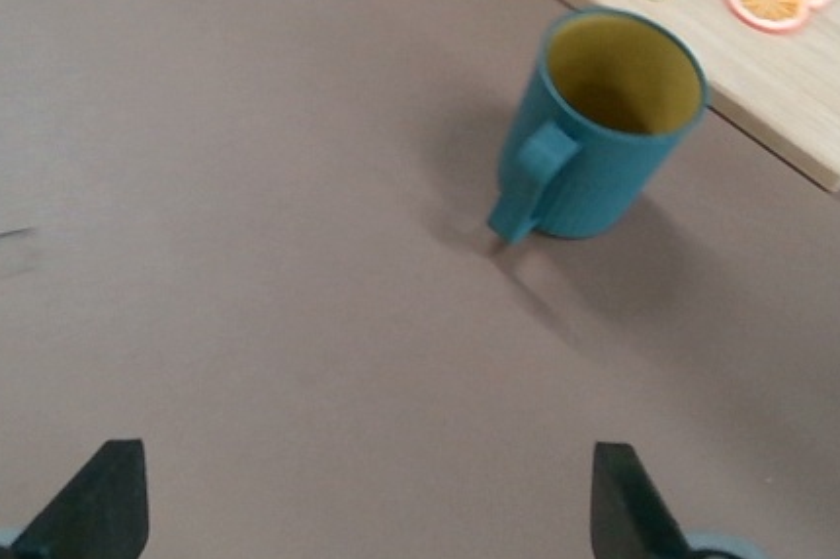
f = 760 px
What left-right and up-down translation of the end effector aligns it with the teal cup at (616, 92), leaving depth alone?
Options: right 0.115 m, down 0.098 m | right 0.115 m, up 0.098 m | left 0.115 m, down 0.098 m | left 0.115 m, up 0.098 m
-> right 0.115 m, up 0.098 m
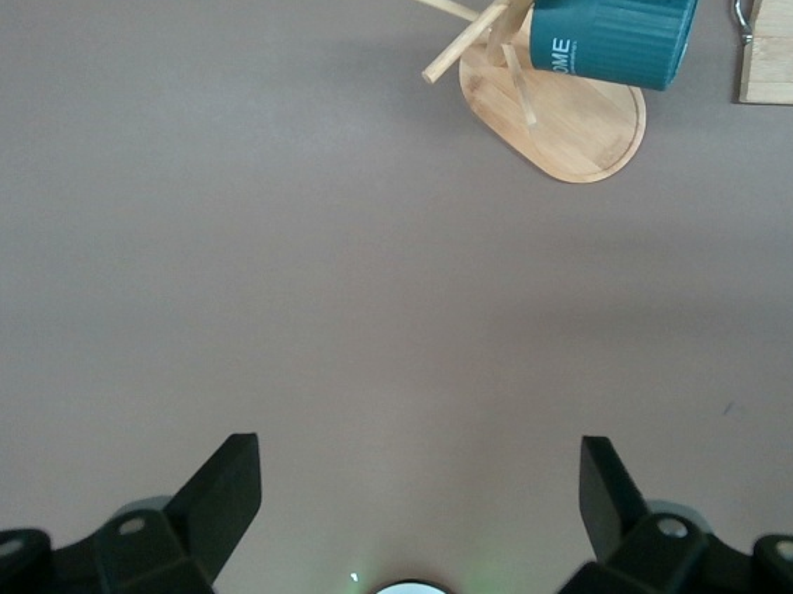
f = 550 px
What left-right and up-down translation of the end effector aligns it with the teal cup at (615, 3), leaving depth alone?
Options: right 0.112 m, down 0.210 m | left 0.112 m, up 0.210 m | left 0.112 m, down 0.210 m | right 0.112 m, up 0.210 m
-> right 0.112 m, up 0.210 m
